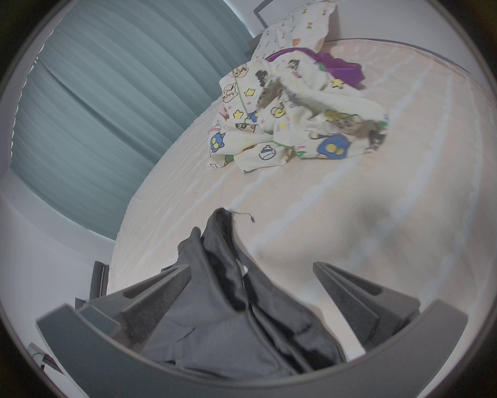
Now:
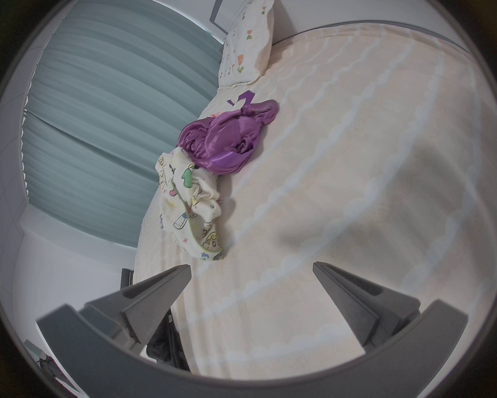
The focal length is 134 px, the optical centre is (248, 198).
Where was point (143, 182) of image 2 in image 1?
[137, 161]
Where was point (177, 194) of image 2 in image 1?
[302, 77]
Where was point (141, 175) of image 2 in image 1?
[136, 152]
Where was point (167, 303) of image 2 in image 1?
on the gripper
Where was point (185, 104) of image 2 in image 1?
[202, 84]
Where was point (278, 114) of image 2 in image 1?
[362, 71]
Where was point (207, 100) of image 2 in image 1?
hidden
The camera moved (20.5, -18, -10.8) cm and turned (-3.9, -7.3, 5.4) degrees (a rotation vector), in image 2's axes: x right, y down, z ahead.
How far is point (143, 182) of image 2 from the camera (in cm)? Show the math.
Match in image 1: (137, 161)
Lens distortion: too large to triangulate
Estimated depth: about 139.1 cm
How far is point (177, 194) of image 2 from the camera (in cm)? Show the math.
Match in image 1: (302, 77)
Lens distortion: too large to triangulate
Estimated depth: about 22.7 cm
